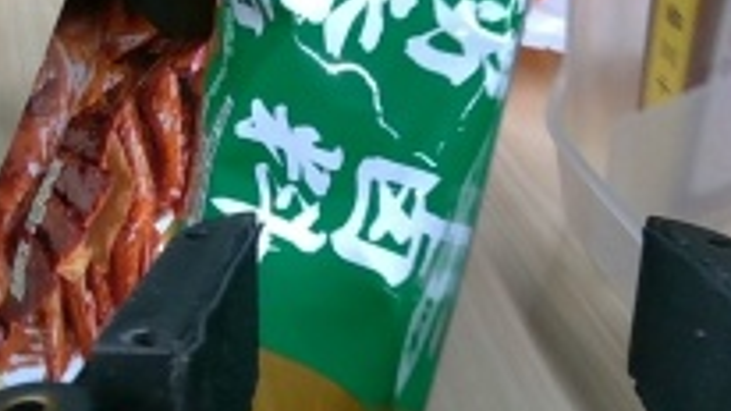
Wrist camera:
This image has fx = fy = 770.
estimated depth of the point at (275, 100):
15 centimetres.
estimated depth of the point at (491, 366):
23 centimetres.
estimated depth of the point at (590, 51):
23 centimetres.
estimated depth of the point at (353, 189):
14 centimetres.
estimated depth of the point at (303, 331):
14 centimetres.
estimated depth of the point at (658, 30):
21 centimetres.
